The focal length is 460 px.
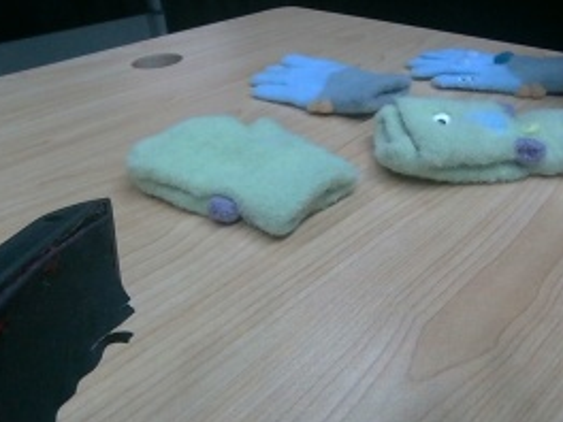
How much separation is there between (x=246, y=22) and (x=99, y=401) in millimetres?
517

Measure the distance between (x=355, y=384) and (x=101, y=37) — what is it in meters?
1.769

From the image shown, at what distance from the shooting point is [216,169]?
23.0 centimetres

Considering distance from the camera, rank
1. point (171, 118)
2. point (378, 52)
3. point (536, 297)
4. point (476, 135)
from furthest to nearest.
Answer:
point (378, 52)
point (171, 118)
point (476, 135)
point (536, 297)

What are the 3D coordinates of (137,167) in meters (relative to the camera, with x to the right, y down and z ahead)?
(-0.074, -0.023, 0.242)

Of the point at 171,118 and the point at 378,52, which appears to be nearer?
the point at 171,118

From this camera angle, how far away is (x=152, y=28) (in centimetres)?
173.6

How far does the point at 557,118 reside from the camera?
0.246m

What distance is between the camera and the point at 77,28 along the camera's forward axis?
164.9 cm

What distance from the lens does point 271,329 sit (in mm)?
169

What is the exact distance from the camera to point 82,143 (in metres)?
0.312

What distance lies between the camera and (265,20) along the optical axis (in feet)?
1.885

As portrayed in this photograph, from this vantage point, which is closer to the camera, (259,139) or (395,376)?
(395,376)

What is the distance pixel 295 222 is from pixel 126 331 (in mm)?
84

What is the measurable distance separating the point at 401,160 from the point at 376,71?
18.6 centimetres

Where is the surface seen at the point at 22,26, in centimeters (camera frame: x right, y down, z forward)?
(-84.9, -60.7, 153.7)

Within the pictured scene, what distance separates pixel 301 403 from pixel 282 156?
4.94 inches

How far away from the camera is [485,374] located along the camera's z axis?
0.482ft

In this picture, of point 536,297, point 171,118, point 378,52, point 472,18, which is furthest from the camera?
point 472,18

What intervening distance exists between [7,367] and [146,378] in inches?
3.89

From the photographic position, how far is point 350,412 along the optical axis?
14.0 centimetres

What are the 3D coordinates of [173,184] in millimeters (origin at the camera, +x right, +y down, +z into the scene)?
(-54, -13, 234)

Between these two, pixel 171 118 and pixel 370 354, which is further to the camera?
pixel 171 118
